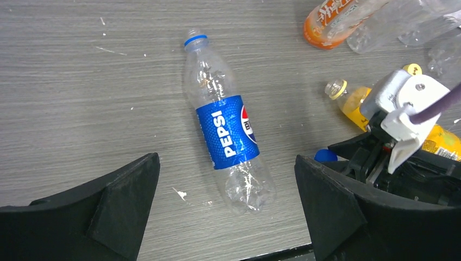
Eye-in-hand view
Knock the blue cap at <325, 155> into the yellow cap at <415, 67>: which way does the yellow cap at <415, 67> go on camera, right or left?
Right.

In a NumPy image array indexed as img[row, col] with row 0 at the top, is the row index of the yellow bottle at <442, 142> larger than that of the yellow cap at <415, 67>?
Yes.

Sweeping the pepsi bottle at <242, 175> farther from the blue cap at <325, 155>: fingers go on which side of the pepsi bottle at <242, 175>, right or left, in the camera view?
Right.

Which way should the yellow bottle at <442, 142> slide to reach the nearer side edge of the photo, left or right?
Right.

